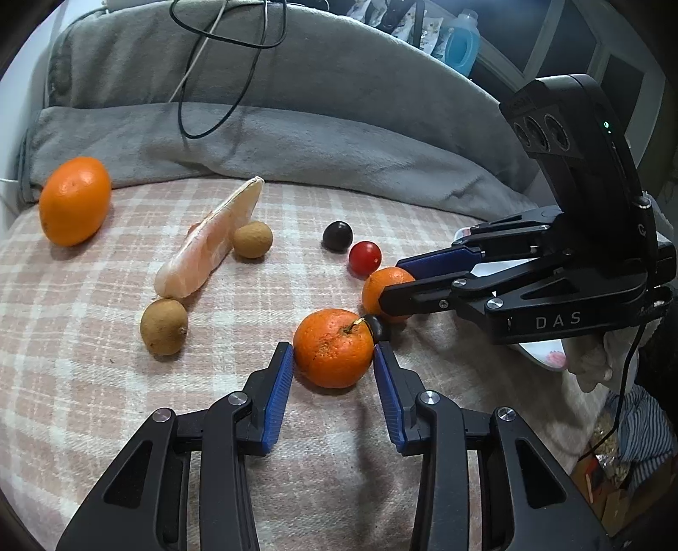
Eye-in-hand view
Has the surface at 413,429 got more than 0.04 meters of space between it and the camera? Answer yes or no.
yes
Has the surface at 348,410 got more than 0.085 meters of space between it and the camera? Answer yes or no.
yes
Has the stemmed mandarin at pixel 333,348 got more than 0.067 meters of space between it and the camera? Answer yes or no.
yes
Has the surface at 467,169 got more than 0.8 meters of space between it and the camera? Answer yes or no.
no
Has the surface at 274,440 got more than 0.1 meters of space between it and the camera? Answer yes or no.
no
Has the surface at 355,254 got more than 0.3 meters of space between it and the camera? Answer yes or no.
no
